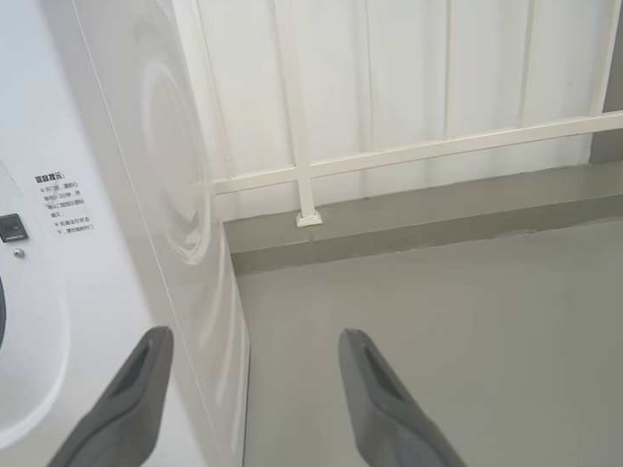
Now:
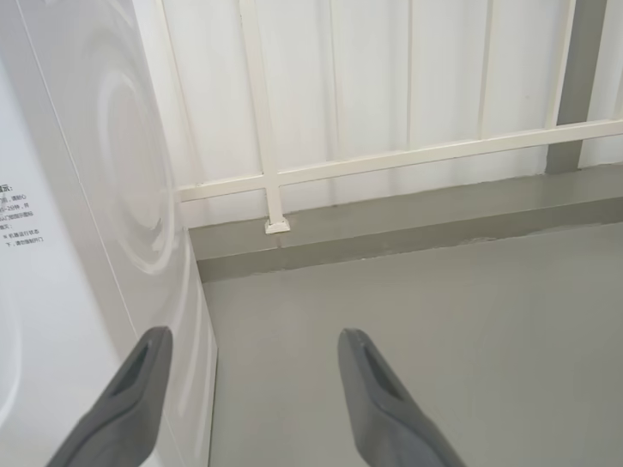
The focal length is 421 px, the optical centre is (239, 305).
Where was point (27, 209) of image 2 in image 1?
[79, 196]
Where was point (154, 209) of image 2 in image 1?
[190, 202]
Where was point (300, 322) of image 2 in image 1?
[333, 316]
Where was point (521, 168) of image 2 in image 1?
[563, 158]
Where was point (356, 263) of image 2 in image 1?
[390, 257]
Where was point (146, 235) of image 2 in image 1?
[185, 227]
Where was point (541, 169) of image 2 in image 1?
[584, 159]
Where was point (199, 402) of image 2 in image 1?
[234, 393]
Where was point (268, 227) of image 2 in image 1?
[299, 220]
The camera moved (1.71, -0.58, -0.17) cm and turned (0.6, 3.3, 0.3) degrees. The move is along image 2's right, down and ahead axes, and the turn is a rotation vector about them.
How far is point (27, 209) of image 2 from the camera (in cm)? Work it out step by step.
In image 1: (79, 196)
Lens distortion: small
Without the rotation = (79, 196) rotated by (-0.6, -3.3, -0.3) degrees = (50, 199)
Parallax in x = 50 − 27 = 23 px
Pixels from centre = 50 − 239 = -189 px
Depth = (focal length × move right − pixels from centre × move ahead) ÷ parallax = (421 × 1.71 − (-189) × (-0.17)) ÷ 23 = (719.91 − 32.13) ÷ 23 = 687.78 ÷ 23 = 29.9 cm
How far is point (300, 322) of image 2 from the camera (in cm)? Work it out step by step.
In image 1: (333, 316)
Lens distortion: small
Without the rotation = (333, 316) rotated by (-0.6, -3.3, -0.3) degrees = (308, 320)
Parallax in x = 308 − 300 = 8 px, too small to triangulate
Depth by eye ≈ 98.5 cm
